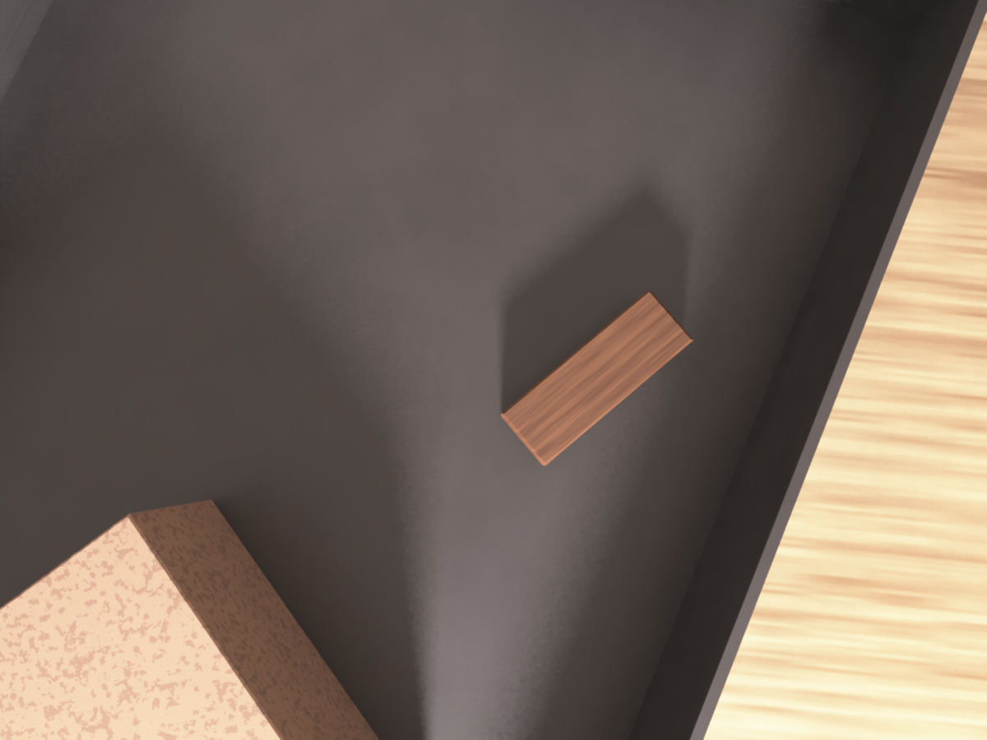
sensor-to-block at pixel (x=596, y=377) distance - 34.0cm.
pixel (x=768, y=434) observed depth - 33.4cm.
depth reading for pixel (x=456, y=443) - 36.2cm.
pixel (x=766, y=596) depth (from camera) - 35.7cm.
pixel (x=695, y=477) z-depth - 35.9cm.
